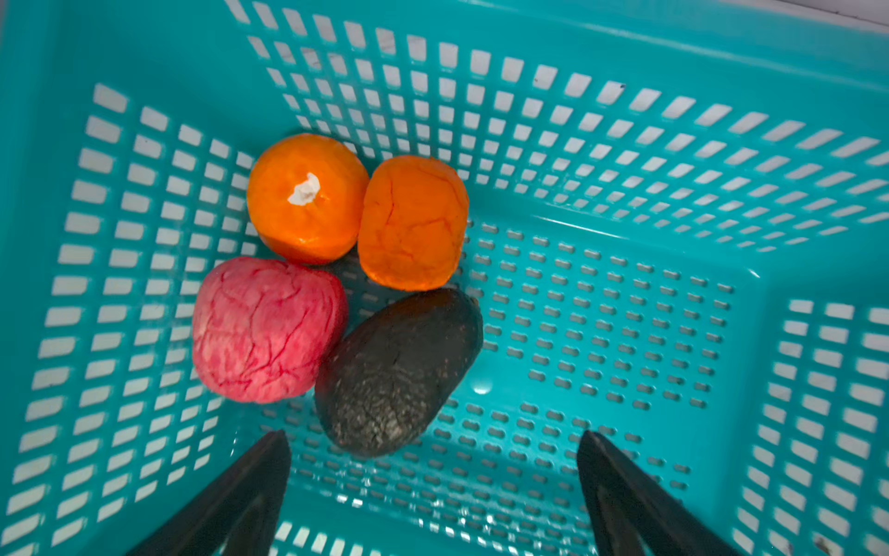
Considering the pink ball at pixel (x=266, y=329) and the teal basket at pixel (x=625, y=144), which is closer to the gripper's fingertip position?
pink ball
camera frame: the location of the orange ball at pixel (x=308, y=197) relative to the teal basket at pixel (x=625, y=144), as left/right, up/down, forward/back distances? Give it in cm. No need to be exact.
left: 13, down: 1, forward: 3
